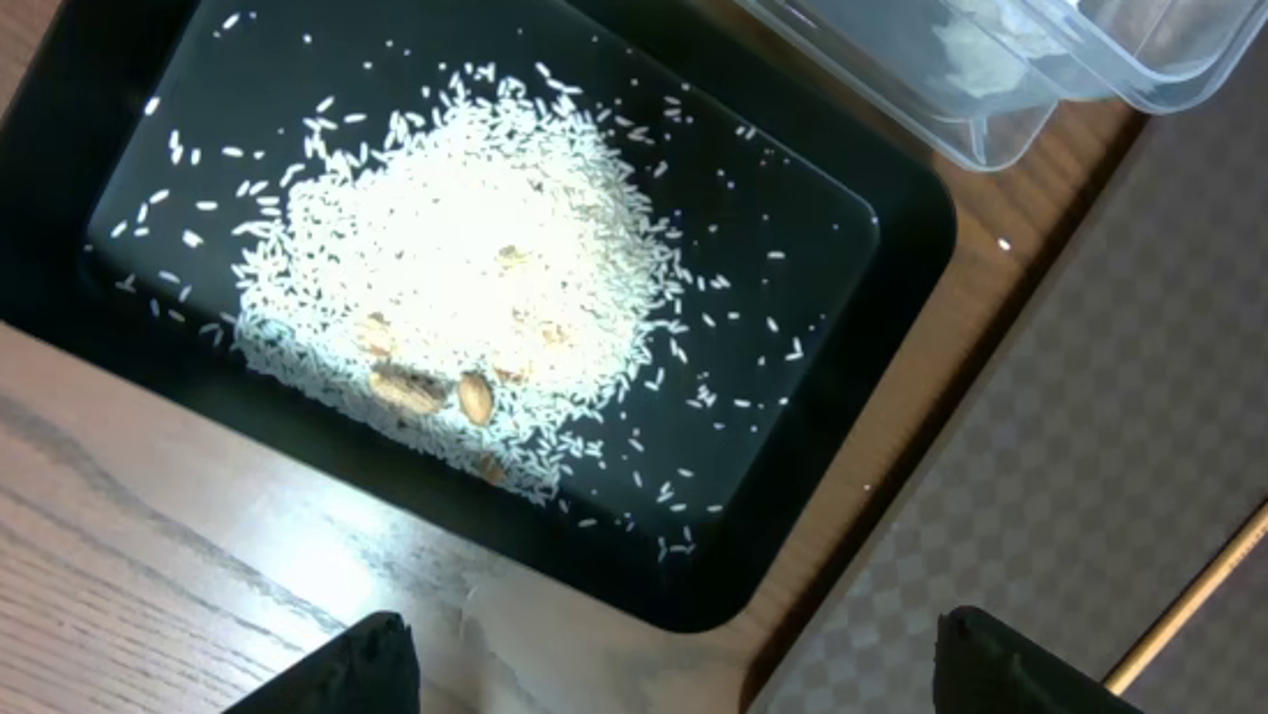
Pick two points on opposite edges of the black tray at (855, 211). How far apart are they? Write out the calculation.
Actual size ≈ 27.1 cm
Edge pixels: (54, 23), (862, 401)
Size in the image = √((862 - 54)² + (401 - 23)²) = 892 px
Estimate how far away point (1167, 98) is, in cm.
20.3
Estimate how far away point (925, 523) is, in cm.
32.2
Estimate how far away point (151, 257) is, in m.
0.254
